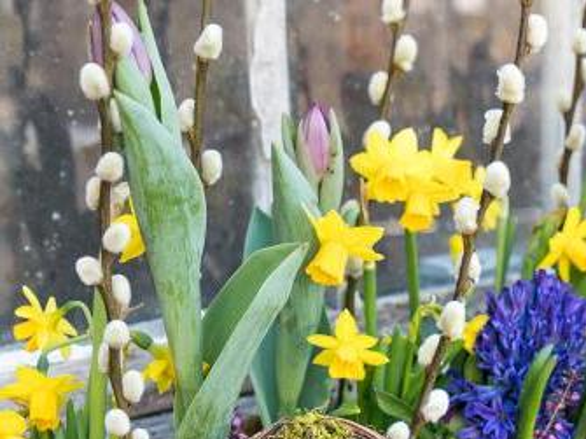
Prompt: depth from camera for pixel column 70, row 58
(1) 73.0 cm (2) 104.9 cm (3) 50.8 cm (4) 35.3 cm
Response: (2) 104.9 cm

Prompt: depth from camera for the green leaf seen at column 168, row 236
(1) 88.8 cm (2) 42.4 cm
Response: (1) 88.8 cm

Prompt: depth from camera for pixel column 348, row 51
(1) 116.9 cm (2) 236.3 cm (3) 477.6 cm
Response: (1) 116.9 cm

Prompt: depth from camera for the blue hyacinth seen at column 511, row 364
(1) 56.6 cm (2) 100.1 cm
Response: (2) 100.1 cm

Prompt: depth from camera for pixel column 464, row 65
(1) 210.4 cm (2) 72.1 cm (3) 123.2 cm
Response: (3) 123.2 cm

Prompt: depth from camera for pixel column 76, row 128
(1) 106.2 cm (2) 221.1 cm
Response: (1) 106.2 cm

